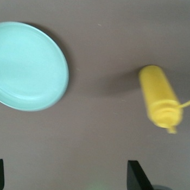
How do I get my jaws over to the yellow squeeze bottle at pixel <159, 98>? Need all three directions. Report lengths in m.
Right: 0.132 meters; up: 0.026 meters; forward: 0.161 meters.

